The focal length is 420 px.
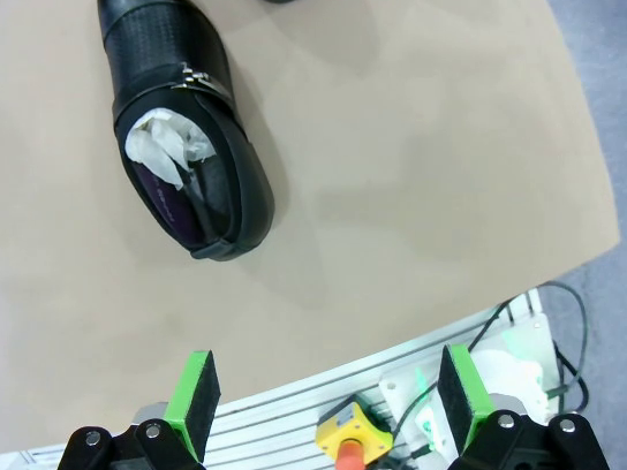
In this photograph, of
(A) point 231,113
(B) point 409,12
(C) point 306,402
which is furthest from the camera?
(C) point 306,402

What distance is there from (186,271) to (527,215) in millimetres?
312

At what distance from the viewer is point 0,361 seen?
43.0cm

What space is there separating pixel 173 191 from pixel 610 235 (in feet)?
1.297

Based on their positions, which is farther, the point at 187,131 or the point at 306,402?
the point at 306,402

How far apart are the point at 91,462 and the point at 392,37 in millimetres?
335

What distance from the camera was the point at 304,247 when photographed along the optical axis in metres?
0.358

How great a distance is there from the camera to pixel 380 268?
359mm

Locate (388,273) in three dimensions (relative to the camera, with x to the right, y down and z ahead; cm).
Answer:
(6.6, 3.4, 35.9)

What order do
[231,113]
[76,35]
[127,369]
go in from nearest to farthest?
1. [231,113]
2. [76,35]
3. [127,369]

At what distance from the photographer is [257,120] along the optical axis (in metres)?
0.334

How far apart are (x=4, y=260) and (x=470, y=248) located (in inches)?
19.61

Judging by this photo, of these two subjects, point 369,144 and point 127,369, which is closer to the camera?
point 369,144

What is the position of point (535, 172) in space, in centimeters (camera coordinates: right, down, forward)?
(19.2, -5.5, 32.6)

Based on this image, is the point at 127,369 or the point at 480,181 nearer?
the point at 480,181

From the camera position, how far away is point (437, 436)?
464mm

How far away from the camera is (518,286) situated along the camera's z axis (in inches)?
13.95

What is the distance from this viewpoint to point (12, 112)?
345 mm

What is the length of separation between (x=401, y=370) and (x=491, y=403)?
454 millimetres

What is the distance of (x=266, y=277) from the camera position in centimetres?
36.8

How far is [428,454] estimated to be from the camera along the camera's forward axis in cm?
49.5

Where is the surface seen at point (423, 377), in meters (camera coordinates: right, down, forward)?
(0.144, 0.187, 0.515)

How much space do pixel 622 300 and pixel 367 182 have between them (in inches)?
56.57
